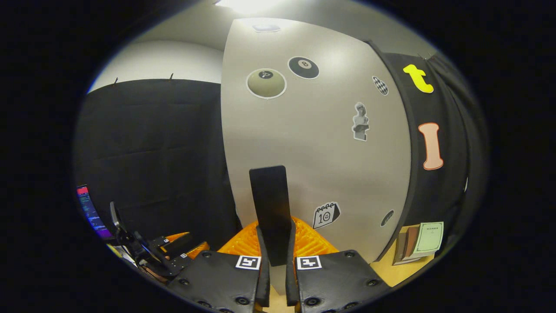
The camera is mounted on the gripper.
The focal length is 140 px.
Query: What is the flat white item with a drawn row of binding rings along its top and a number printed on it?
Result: A calendar picture
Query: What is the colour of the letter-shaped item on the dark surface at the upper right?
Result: Yellow
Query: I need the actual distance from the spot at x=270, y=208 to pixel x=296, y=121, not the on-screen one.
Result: Approximately 10.4 cm
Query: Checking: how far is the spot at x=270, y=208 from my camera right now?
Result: Approximately 10.5 cm
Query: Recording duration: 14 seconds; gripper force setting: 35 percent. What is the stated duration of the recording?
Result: The stated duration of the recording is 14 seconds.
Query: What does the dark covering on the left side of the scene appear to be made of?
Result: The dark covering appears to be made of fabric.
